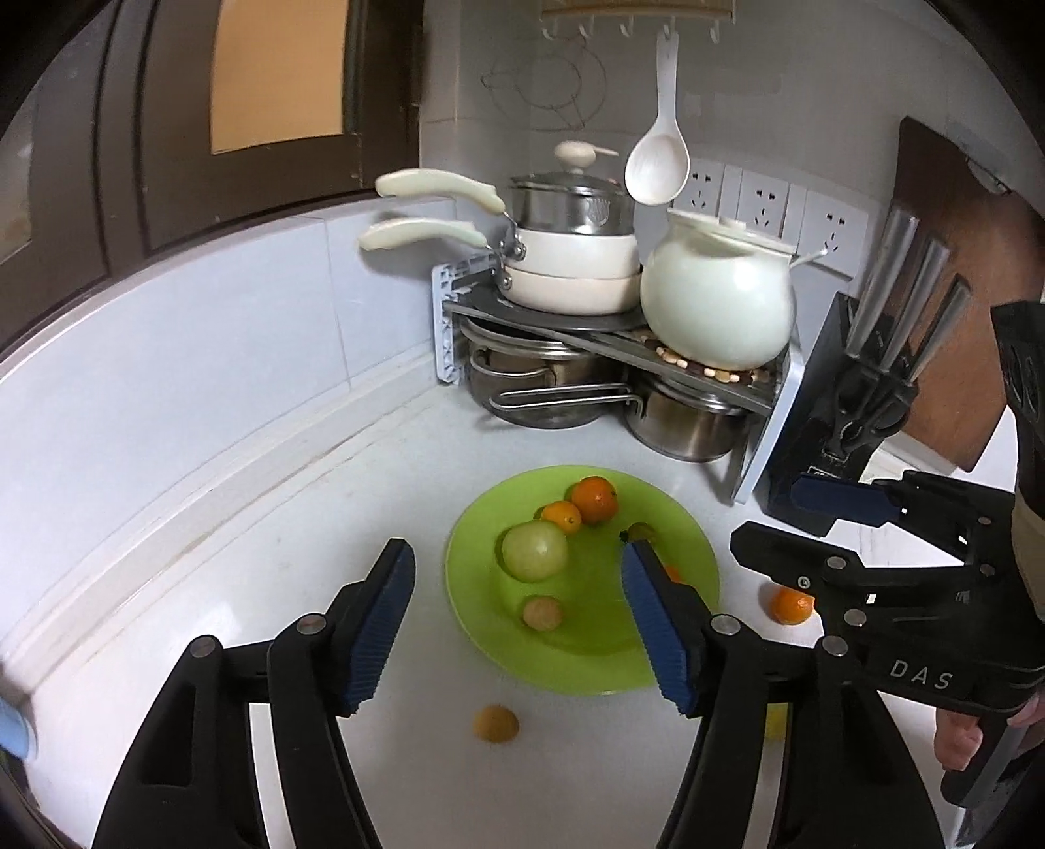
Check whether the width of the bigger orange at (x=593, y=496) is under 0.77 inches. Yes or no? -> no
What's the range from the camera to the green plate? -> The camera is 9.8 inches from the green plate.
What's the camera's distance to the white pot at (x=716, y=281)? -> It's about 10.9 inches away.
